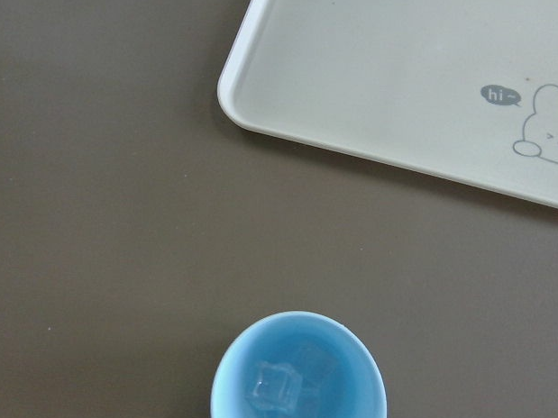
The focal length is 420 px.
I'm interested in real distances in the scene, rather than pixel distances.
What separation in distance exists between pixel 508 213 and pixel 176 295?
230mm

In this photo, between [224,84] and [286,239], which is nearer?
[286,239]

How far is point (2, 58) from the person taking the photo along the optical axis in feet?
1.145

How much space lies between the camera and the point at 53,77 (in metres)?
0.339

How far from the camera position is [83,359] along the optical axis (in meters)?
0.272

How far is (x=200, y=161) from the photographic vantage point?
0.308 m

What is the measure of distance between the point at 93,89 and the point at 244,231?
0.172 m

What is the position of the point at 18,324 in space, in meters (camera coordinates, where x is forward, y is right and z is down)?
(0.282, -0.176, 0.078)

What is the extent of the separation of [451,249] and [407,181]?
5.4 cm

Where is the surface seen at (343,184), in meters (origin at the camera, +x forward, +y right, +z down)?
(0.294, 0.046, -0.018)

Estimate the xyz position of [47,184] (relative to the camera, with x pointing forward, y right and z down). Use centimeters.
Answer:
(31.1, -17.3, -1.9)

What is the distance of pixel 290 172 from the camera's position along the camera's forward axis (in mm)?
300

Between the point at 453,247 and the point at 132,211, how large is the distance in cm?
22.3

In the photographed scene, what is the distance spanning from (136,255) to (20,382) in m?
0.108

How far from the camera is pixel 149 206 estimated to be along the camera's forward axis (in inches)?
11.82

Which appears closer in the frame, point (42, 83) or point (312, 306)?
point (312, 306)

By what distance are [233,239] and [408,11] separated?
0.229 meters

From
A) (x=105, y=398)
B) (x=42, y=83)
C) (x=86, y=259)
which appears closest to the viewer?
(x=105, y=398)

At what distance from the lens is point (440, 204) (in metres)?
0.285

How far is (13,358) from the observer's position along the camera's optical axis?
27.6cm

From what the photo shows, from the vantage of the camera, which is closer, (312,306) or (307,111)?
(312,306)

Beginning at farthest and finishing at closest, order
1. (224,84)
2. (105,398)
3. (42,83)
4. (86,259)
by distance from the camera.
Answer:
(42,83) > (224,84) > (86,259) > (105,398)

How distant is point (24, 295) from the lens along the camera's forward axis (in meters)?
0.288
